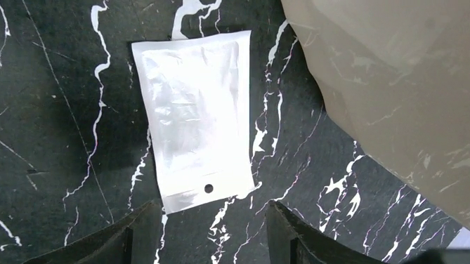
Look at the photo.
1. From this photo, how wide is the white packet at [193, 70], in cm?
5.7
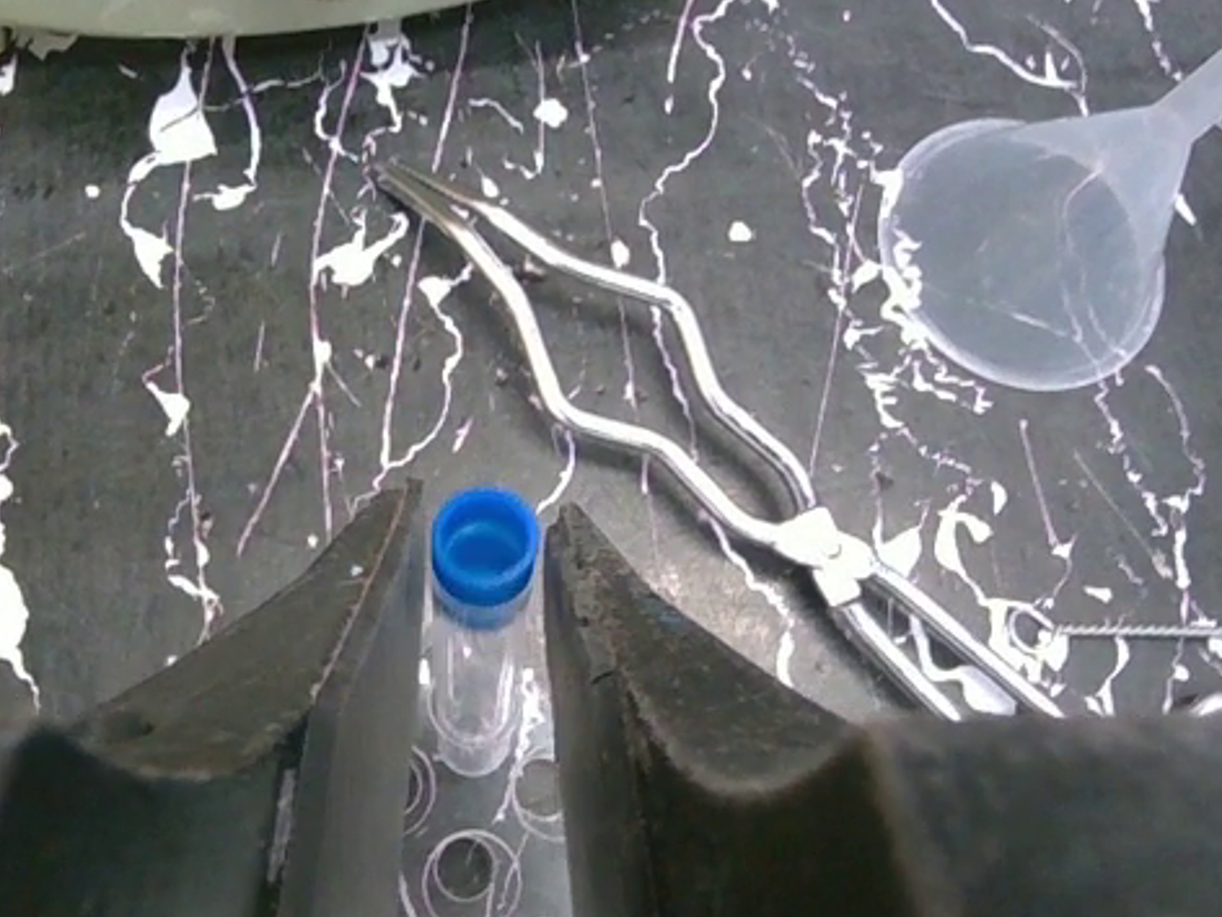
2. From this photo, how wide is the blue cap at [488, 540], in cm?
1.2
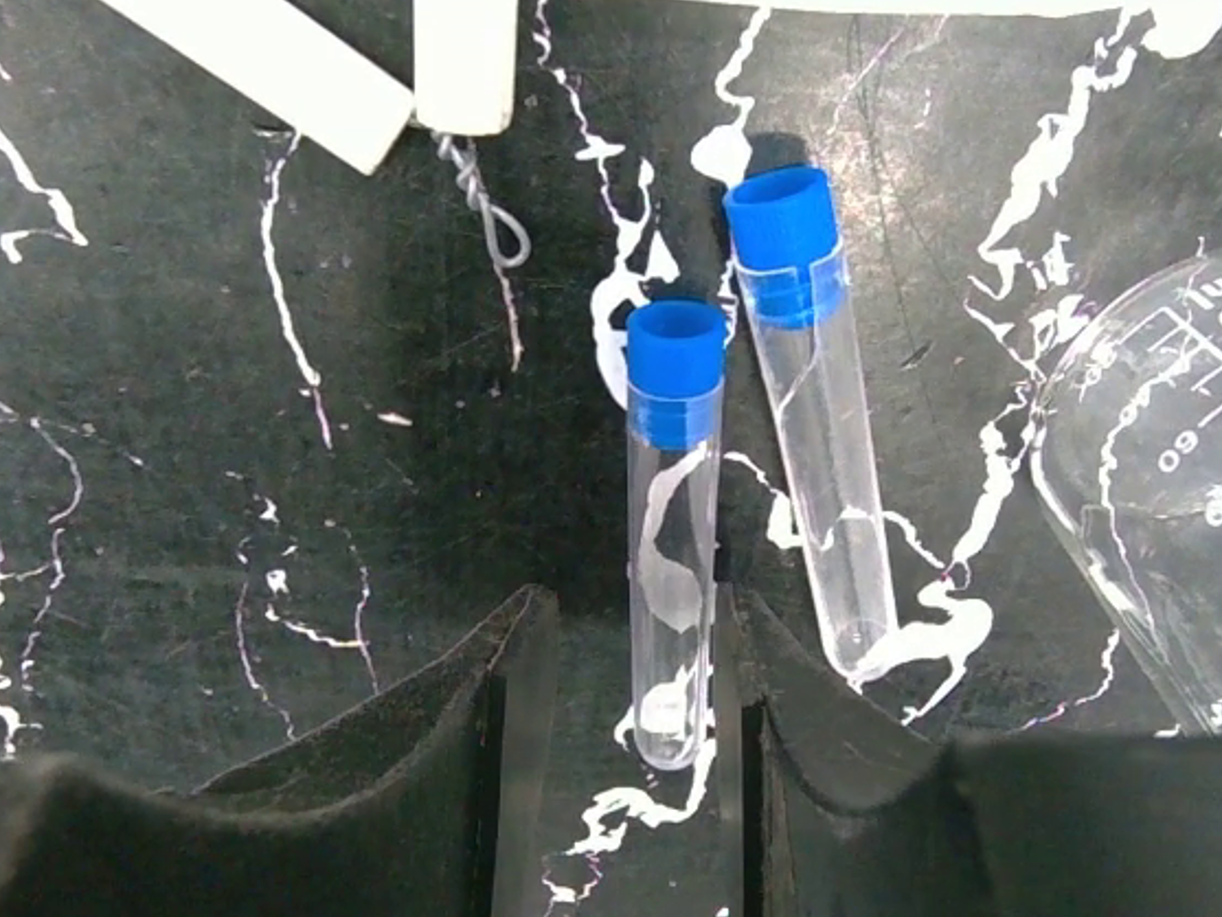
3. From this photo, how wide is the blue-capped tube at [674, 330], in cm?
1.3
